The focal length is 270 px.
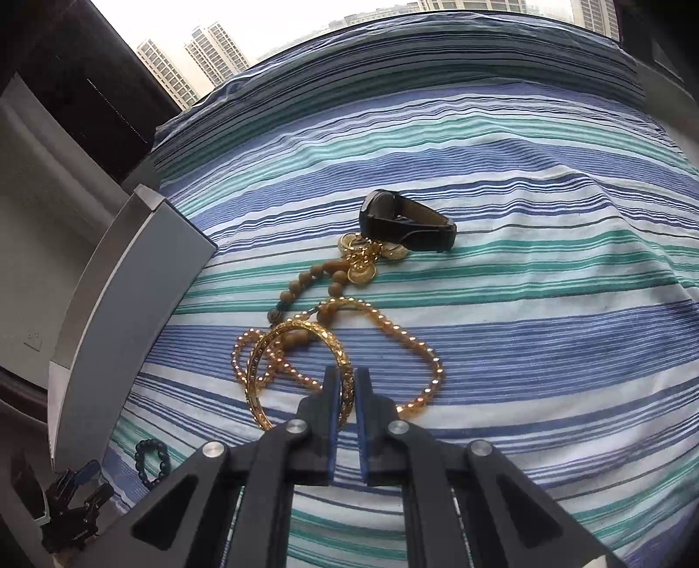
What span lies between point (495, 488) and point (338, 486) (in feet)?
0.422

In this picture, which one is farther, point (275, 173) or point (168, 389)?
point (275, 173)

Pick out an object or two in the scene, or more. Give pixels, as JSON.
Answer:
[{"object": "watch", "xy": [406, 219]}, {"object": "gold chain", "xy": [410, 345]}, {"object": "gold bangle", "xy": [302, 368]}]

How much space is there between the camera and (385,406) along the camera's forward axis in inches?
3.65

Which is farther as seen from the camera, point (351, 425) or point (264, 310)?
point (264, 310)

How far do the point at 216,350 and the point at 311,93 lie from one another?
46.6cm

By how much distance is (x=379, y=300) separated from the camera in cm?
19.5

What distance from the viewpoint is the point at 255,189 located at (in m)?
0.344

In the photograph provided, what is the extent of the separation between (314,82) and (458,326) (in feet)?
1.587

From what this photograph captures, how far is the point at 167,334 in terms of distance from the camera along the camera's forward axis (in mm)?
281

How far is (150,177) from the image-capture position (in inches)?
23.81

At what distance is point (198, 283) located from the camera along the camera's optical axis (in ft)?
0.972

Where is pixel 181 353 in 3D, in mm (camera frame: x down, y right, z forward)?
(58, -184, 255)

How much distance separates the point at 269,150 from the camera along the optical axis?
1.303ft

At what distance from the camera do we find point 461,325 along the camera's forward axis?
165mm

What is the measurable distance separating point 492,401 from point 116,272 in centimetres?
36.2

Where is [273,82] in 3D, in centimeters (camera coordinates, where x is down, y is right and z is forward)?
(-42.0, -14.0, 37.4)

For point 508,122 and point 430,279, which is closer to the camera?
point 430,279
